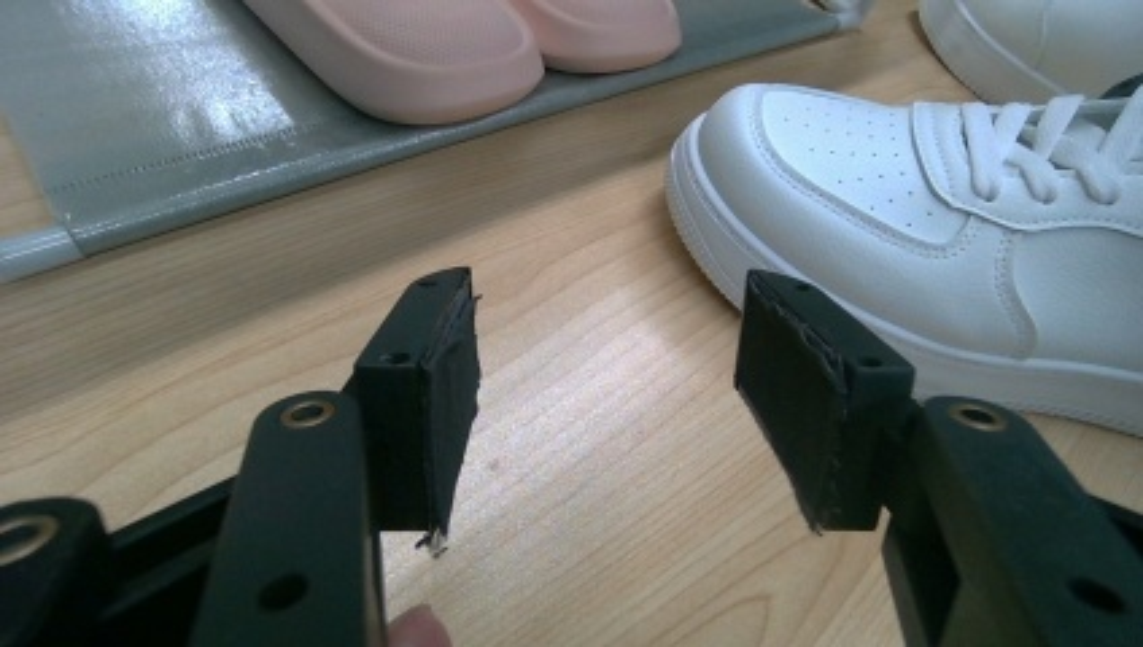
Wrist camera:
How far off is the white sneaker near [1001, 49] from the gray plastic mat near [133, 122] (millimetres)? About 459 millimetres
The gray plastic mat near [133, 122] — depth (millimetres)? About 207 millimetres
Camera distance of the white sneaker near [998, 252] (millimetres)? About 185 millimetres
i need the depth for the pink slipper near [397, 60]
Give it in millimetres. About 210 millimetres
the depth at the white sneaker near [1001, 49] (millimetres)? About 359 millimetres
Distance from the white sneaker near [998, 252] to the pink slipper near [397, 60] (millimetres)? About 213 millimetres
